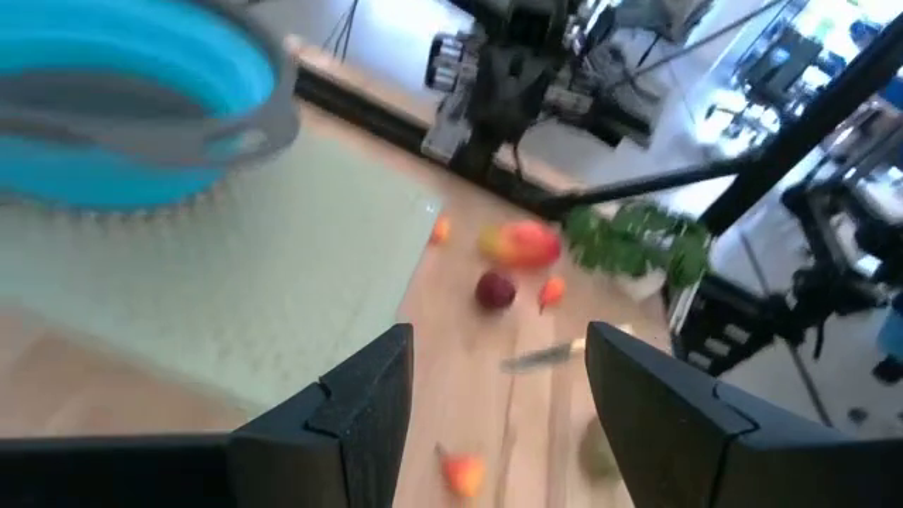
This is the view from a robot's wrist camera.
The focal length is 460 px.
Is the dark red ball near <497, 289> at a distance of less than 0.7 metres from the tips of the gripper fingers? yes
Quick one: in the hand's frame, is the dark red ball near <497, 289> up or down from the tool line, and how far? down by 0.157 metres
